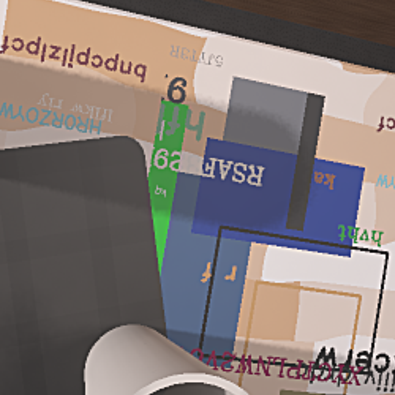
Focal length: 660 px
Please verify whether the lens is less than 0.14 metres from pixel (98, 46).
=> Nope.
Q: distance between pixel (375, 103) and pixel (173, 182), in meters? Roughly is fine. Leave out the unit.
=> 0.12
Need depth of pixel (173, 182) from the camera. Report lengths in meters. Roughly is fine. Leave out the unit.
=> 0.33
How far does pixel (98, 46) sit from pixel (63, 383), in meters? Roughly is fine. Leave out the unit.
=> 0.16
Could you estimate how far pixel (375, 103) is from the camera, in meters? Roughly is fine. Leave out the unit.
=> 0.36
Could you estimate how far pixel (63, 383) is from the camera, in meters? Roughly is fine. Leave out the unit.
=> 0.32
